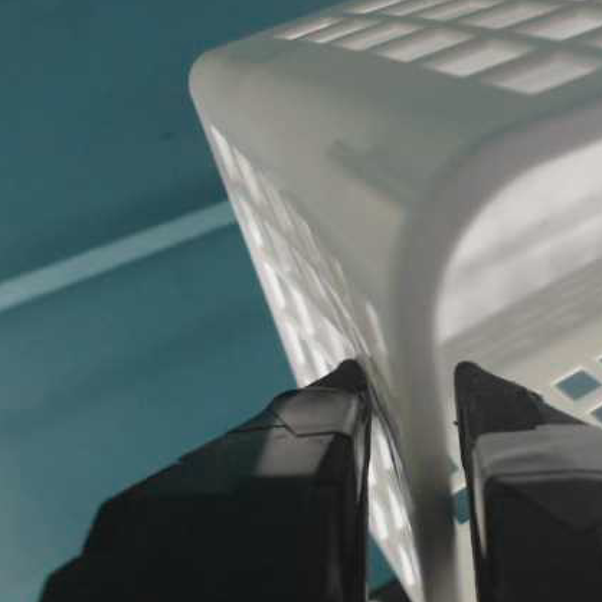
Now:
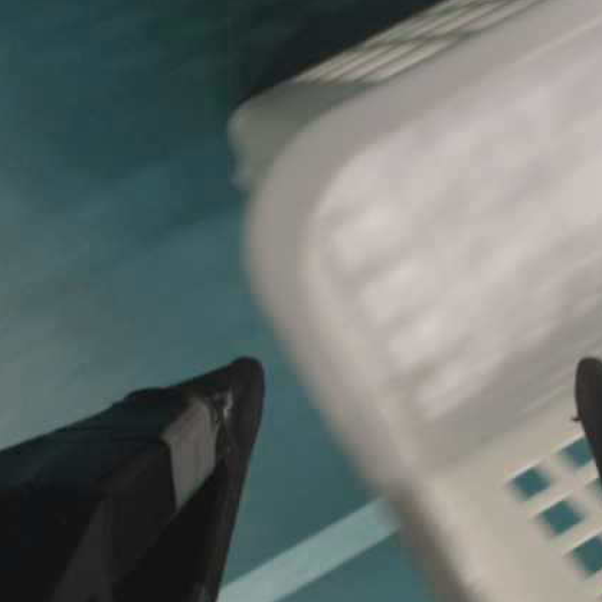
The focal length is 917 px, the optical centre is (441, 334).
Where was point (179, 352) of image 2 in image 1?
out of view
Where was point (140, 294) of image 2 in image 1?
out of view
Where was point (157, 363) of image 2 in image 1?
out of view
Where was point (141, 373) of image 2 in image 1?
out of view
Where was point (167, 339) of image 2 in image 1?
out of view
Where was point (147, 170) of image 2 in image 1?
out of view
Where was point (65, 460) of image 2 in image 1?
on the gripper
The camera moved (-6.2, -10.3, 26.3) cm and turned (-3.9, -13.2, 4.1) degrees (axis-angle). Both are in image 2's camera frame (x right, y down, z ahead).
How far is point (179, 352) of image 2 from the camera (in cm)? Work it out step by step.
Match in image 1: out of view, so can't triangulate
Estimated depth ≈ 20.8 cm
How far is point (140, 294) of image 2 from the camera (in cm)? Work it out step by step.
Match in image 1: out of view, so can't triangulate
Estimated depth ≈ 20.1 cm
